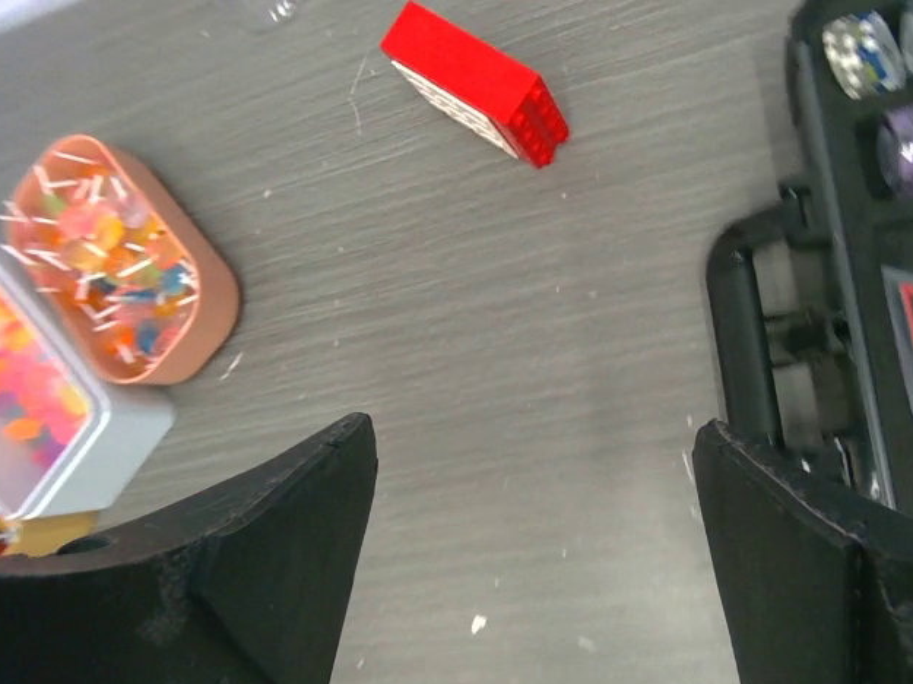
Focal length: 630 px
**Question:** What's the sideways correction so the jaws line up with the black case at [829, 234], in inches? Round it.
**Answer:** right by 5 in

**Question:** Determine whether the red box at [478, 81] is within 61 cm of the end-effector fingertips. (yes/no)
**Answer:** yes

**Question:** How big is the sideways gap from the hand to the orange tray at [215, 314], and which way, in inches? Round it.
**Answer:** left by 8 in

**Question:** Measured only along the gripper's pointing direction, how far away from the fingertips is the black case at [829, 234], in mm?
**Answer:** roughly 149 mm

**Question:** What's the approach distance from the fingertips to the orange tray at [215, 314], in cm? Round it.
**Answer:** roughly 21 cm

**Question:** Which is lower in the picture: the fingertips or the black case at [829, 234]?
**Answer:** the fingertips

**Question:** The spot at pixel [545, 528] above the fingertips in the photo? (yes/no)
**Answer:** no

